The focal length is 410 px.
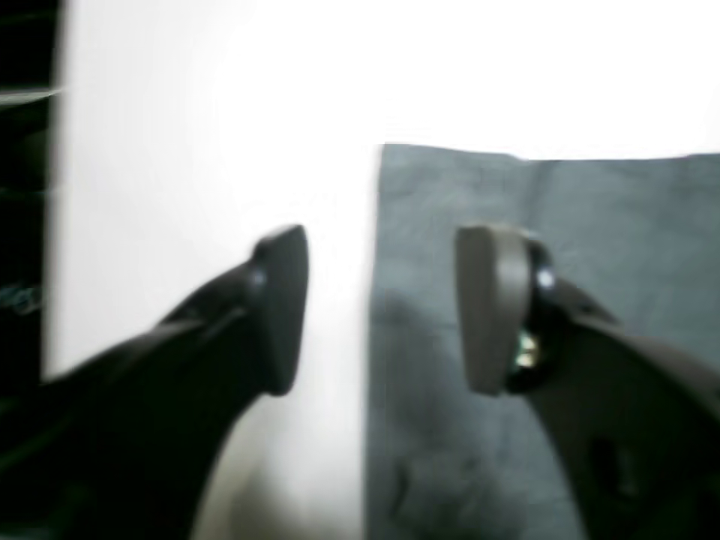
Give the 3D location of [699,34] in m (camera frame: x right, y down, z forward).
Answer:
(0.151, -0.105, 0.168)

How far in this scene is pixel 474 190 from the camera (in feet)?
0.601

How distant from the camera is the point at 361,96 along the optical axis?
19.4 cm

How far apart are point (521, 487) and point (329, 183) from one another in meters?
0.167

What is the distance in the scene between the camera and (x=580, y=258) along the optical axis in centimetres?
17.1

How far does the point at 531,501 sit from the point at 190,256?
0.199 metres

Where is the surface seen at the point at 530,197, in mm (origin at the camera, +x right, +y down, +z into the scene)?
(77, -33, 179)

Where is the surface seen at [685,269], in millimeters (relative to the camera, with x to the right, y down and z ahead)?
(141, 0, 165)

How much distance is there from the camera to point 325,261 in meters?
0.196

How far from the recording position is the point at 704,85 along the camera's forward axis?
16.7cm

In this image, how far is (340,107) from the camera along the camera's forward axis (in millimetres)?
196

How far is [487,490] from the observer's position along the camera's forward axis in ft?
0.595

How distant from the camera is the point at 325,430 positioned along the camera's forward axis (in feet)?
0.641

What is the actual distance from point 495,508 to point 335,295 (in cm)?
12.3

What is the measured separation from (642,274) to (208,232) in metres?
0.202

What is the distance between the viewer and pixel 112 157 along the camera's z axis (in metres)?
0.219

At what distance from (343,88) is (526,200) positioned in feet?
0.331

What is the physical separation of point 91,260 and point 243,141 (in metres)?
0.100
